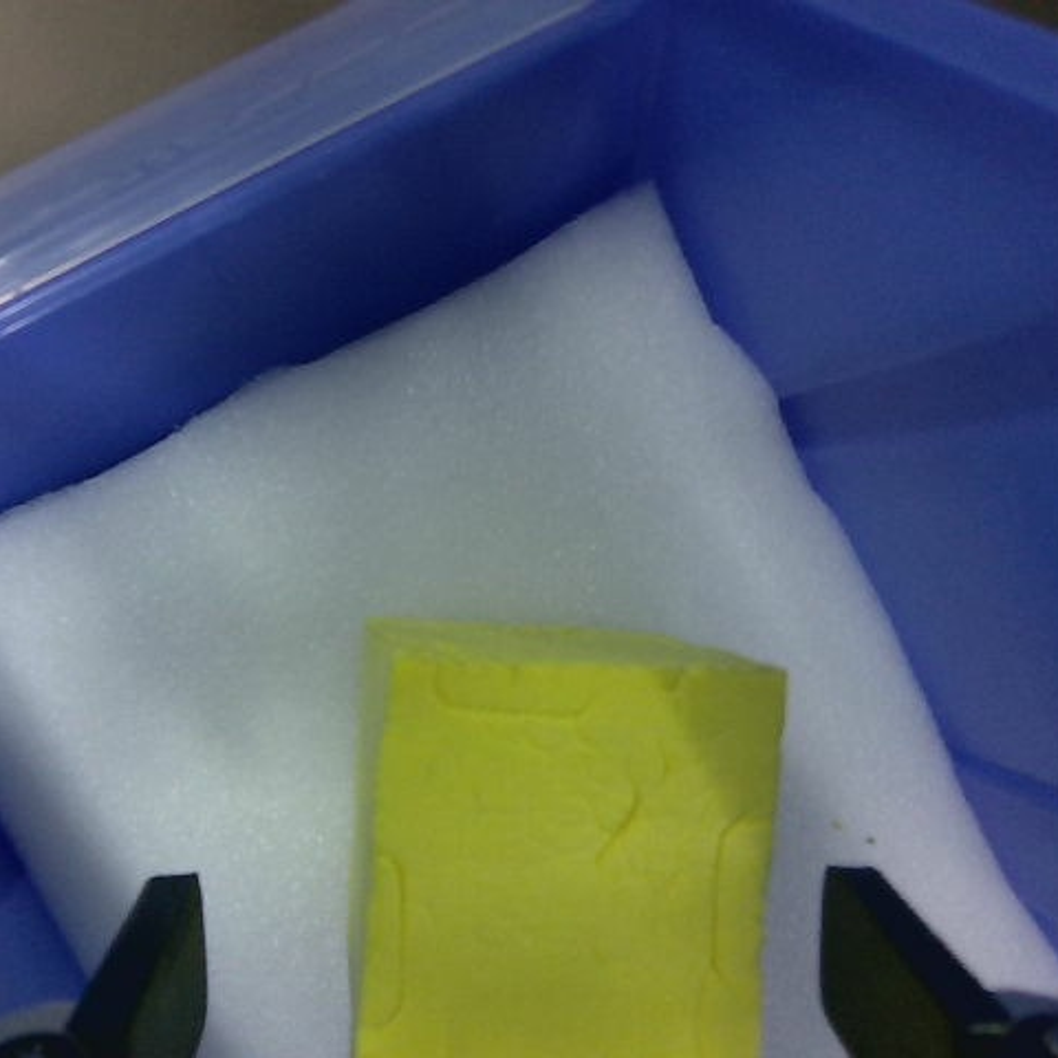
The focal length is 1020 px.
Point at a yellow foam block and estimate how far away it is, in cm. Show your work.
Position in the image: (567, 858)
Endpoints: (370, 839), (767, 851)
Size in pixels = sqrt((767 - 370)^2 + (851 - 839)^2) = 397 px
Actual size: about 5.5 cm
Depth = focal length * actual size / size in pixels = 1020 * 5.5 / 397 = 14.1 cm
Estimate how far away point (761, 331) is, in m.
0.196
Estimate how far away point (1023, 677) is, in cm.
17.1
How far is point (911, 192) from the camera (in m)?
0.140
